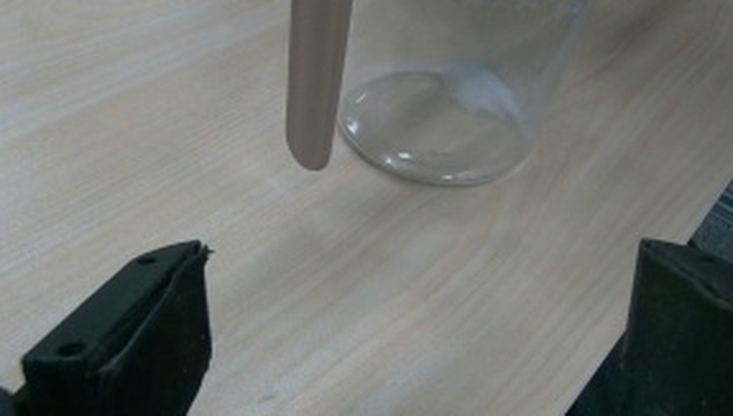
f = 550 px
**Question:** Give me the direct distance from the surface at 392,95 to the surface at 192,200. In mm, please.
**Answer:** Somewhere around 72 millimeters.

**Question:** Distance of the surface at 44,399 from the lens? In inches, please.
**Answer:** Roughly 2.4 inches.

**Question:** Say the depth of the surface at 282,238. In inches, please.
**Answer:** 6.8 inches or so.

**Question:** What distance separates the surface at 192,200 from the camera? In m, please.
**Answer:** 0.180 meters from the camera.

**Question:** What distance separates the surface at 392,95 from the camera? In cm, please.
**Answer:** Its depth is about 17.5 centimeters.

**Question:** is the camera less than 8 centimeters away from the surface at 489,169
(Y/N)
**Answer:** N

